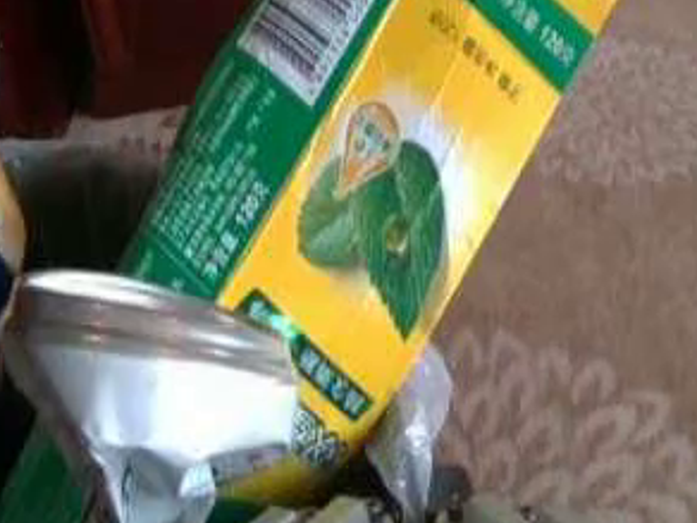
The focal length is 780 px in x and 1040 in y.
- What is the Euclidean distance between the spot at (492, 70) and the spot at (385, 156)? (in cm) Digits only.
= 2.8
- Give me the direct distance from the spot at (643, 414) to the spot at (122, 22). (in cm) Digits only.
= 87.2
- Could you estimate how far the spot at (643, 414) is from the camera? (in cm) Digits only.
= 69.0
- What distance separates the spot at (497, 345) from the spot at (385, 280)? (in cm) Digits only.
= 62.7
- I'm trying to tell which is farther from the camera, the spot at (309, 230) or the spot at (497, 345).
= spot at (497, 345)
